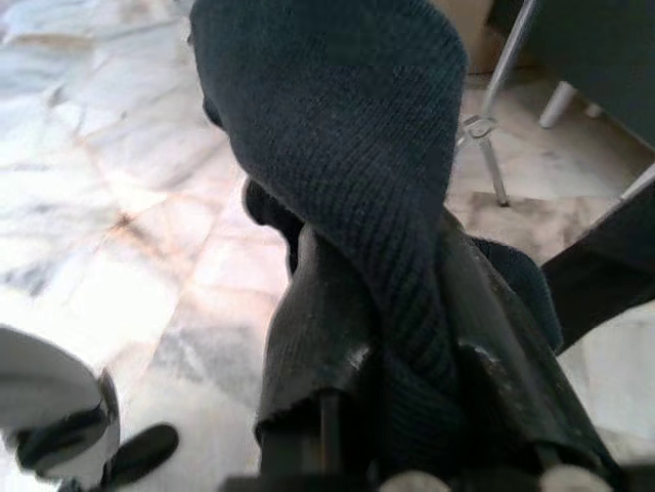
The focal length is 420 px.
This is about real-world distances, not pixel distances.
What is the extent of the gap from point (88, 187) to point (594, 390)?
128.6 centimetres

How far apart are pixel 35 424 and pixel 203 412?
0.422m

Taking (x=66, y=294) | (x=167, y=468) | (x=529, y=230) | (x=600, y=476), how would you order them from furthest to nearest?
(x=529, y=230), (x=66, y=294), (x=167, y=468), (x=600, y=476)

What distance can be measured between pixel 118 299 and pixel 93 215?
0.862ft

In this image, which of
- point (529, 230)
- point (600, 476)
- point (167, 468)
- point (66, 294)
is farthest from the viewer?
point (529, 230)

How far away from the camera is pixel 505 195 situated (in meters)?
1.122

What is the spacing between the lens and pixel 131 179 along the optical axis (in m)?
1.091

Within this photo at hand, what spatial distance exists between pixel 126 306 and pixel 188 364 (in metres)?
0.197

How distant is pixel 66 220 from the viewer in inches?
39.11

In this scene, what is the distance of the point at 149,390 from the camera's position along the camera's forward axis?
30.50 inches

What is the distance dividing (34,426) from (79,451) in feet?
0.212

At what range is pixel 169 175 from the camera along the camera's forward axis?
111.0 centimetres

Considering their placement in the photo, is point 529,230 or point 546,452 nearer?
point 546,452

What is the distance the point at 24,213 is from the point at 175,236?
1.235 feet

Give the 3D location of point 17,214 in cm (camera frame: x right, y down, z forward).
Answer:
(-75.5, -6.8, 99.0)

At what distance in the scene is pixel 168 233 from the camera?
0.996 meters

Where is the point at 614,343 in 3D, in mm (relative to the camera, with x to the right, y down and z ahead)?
(640, 225, 912)

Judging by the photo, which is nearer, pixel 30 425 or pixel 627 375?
pixel 30 425

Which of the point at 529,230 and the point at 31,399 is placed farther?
the point at 529,230

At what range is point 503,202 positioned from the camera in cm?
114.6

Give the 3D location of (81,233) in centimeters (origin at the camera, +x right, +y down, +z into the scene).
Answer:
(-59.1, -2.3, 97.6)

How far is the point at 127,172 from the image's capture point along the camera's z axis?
3.624 ft

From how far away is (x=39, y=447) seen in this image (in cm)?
37.1
